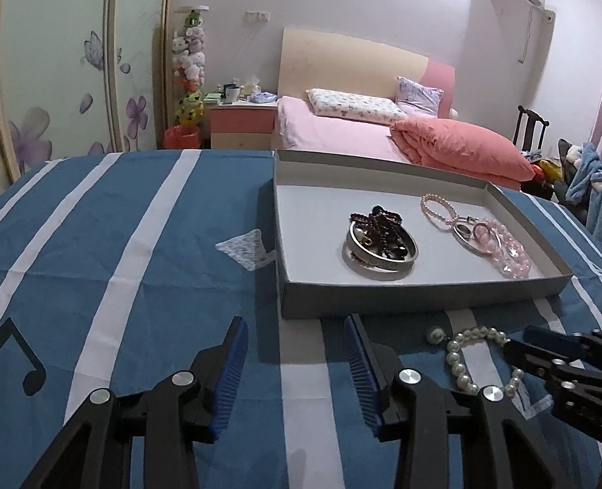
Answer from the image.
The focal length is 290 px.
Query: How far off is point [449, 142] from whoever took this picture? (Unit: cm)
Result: around 108.6 cm
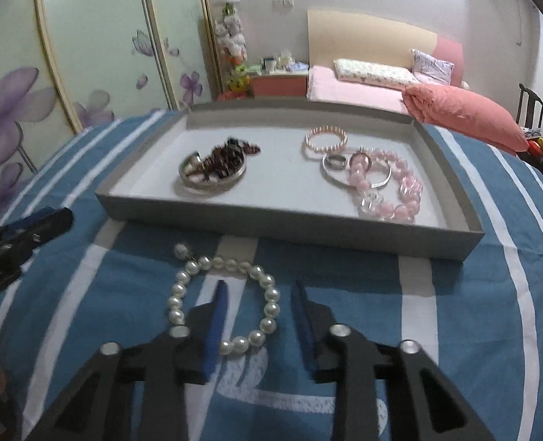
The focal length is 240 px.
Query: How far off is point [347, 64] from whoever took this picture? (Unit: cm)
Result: around 145.4 cm
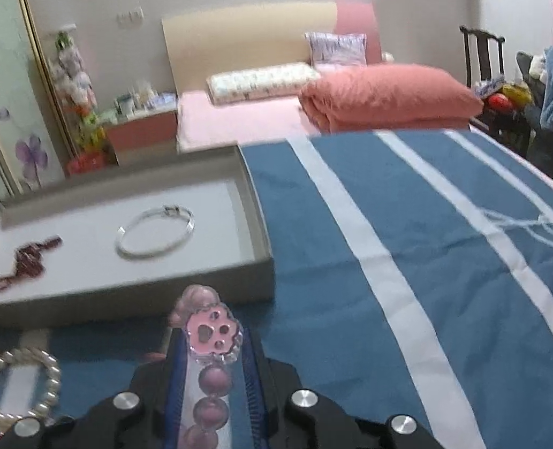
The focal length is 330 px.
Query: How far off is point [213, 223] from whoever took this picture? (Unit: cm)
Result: around 28.4 cm
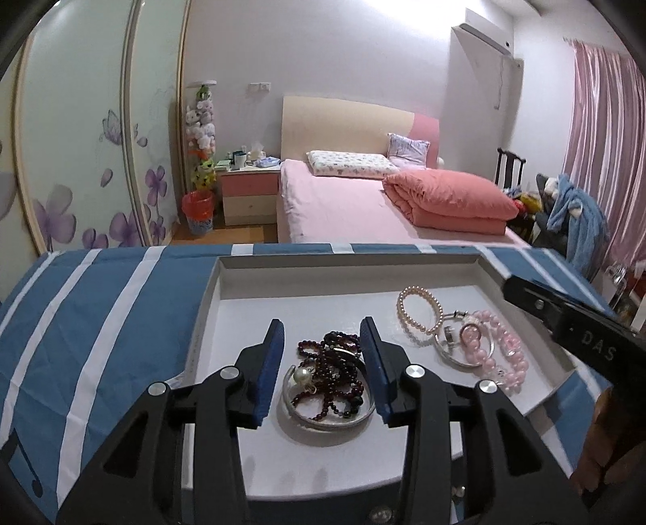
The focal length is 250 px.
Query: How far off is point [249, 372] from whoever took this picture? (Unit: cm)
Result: around 7.3 cm
